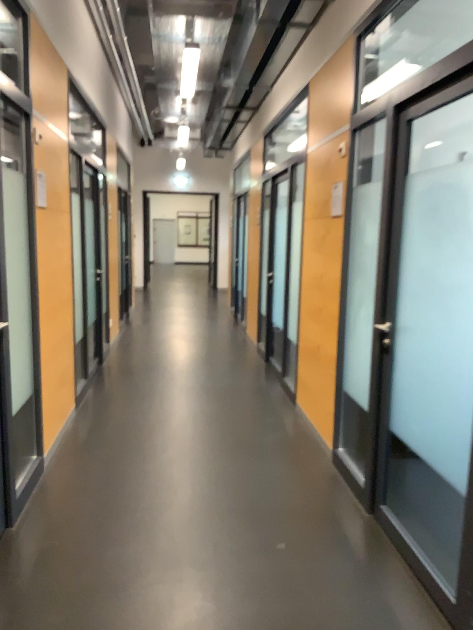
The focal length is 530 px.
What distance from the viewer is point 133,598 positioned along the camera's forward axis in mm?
2107

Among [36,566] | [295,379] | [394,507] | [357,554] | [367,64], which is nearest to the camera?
[36,566]

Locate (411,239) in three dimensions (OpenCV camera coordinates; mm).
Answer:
(797, -342, 2438)

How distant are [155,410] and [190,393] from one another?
528 millimetres

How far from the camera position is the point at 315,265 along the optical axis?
12.1 ft

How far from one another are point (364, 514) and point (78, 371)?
8.64ft

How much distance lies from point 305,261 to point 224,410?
144 centimetres

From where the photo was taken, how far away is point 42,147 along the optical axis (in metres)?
3.32

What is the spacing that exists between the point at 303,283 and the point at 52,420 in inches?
78.8

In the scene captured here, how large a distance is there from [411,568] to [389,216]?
62.8 inches

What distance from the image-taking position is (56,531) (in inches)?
101

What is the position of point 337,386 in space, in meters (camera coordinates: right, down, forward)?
(0.63, 0.46, 3.33)

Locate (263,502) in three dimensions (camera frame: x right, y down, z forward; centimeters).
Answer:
(14, 104, 291)

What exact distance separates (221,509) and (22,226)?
1.81 metres

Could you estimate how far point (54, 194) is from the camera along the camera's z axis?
138 inches

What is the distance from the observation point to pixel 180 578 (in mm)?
2236

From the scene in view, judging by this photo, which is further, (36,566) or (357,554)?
(357,554)

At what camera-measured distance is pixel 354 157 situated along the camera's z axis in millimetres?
3211

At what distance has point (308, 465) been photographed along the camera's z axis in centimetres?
342

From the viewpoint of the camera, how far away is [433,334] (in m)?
2.19

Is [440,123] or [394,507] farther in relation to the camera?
[440,123]

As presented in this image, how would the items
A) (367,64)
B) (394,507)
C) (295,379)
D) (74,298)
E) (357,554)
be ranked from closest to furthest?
(357,554)
(394,507)
(367,64)
(74,298)
(295,379)
